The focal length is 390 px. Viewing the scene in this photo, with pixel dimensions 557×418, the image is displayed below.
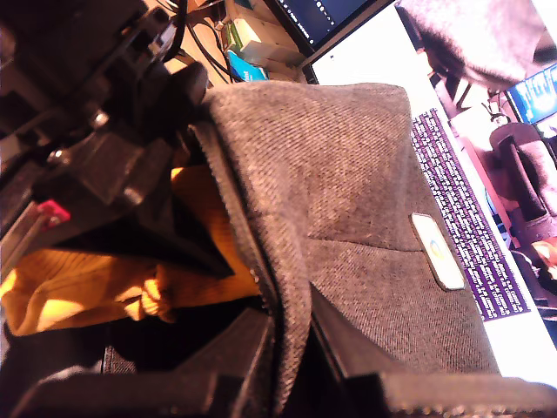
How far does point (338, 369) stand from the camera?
79 millimetres

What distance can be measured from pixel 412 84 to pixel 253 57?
0.276m

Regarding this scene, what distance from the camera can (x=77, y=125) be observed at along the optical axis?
117 millimetres

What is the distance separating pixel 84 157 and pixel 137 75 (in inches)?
1.65

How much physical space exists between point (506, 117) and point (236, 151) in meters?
0.447

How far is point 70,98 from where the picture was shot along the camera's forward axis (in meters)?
0.111

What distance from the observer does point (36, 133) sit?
0.117 m

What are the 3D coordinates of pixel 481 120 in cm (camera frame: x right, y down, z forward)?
(23.6, -10.9, 47.4)

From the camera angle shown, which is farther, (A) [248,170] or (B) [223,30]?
(B) [223,30]

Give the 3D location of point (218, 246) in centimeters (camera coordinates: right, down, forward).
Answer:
(-2.8, 1.5, 16.7)

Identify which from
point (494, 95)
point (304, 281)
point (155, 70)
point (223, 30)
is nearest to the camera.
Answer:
point (304, 281)

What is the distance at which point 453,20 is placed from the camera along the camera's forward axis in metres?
0.484

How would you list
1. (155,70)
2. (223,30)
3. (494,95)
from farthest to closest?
1. (223,30)
2. (494,95)
3. (155,70)

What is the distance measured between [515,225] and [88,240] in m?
0.466

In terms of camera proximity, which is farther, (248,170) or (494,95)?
(494,95)

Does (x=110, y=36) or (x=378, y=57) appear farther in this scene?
(x=378, y=57)

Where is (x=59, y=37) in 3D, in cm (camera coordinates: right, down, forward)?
(-6.3, -4.8, 11.0)

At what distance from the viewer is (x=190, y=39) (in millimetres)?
613

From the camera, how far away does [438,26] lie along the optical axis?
495 mm

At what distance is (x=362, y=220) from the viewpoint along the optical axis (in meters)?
0.182

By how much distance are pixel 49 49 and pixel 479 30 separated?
496 millimetres

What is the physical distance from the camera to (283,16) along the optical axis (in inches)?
23.48
